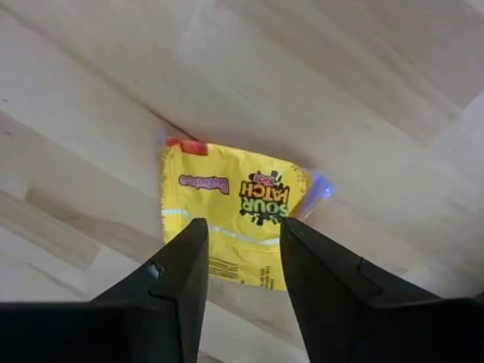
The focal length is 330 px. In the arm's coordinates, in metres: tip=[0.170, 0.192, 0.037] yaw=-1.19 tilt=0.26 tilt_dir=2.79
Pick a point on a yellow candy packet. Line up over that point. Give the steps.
Yellow candy packet: pixel (233, 202)
Spot straight below the gripper: (260, 189)
Error right in the picture: about -0.010 m
Error up in the picture: about -0.007 m
Picture right, in the arm's axes = (cos(yaw), sin(yaw)) = (cos(-1.19), sin(-1.19)) = (0.372, -0.928)
Picture up, in the arm's axes = (-sin(yaw), cos(yaw)) = (0.928, 0.372)
Move = error right * picture right + error up * picture up = -0.010 * (0.372, -0.928) + (-0.007) * (0.928, 0.372) = (-0.010, 0.007) m
Goal = tip + move = (0.170, 0.192) + (-0.010, 0.007) = (0.160, 0.199) m
Distance to move = sqrt((-0.010)^2 + 0.007^2) = 0.012 m
Lined up already (within 0.02 m)? 0.012 < 0.02, so yes
